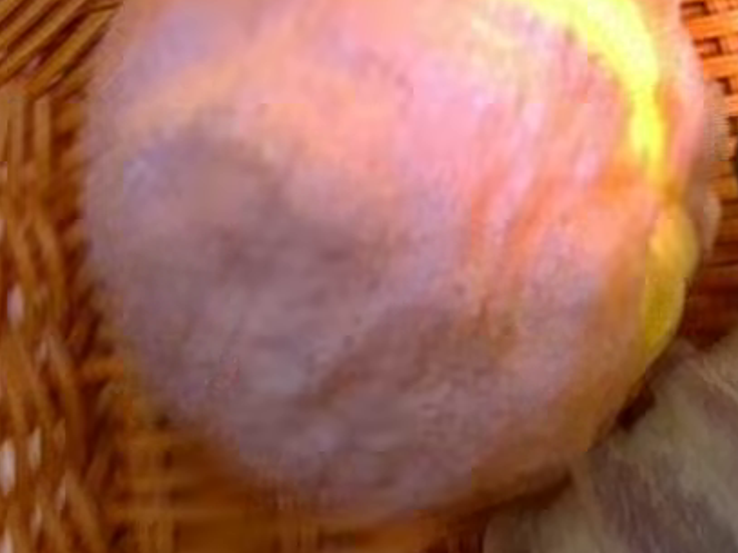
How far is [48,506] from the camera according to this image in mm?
176

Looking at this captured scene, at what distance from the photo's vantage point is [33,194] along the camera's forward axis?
183 mm

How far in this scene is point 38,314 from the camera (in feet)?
0.596

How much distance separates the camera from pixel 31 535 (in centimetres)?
17.1
